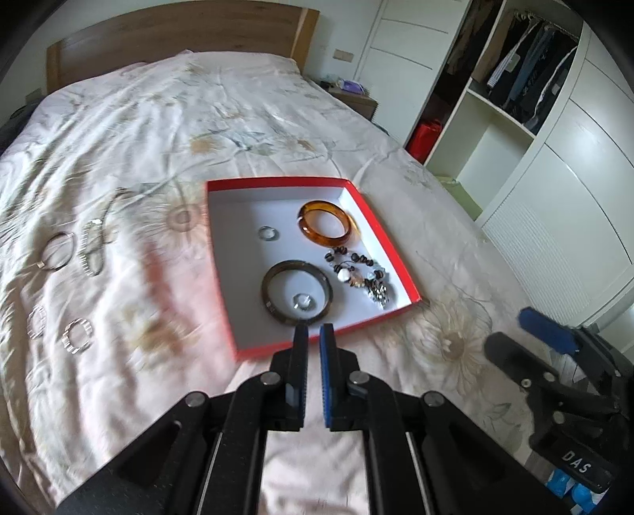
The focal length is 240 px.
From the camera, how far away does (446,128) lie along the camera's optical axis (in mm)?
1136

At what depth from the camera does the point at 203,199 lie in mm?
297

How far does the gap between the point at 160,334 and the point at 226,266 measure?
10.0 cm

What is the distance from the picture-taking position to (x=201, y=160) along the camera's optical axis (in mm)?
352

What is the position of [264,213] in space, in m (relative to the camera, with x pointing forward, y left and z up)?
(0.306, 0.063, 0.069)

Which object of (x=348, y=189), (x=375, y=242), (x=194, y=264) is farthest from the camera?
(x=348, y=189)

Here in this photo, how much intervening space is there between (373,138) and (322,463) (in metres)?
0.67

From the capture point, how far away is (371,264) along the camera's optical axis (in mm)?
301

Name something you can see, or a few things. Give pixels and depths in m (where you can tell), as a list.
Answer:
- red box (318, 261): 0.288 m
- chain bracelet (92, 248)
- thin metal bangle (56, 250)
- bed (167, 131): 0.394 m

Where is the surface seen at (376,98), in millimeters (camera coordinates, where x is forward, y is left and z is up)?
(1463, -472, 1256)

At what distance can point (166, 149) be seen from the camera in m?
0.35

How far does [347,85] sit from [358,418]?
1900mm

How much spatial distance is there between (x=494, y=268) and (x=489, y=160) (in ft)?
5.02

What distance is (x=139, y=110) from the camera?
1.489 ft

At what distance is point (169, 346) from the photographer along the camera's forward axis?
0.19 meters

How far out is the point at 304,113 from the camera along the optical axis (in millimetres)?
599

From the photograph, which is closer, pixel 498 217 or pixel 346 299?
pixel 346 299

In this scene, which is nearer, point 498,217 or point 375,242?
point 375,242
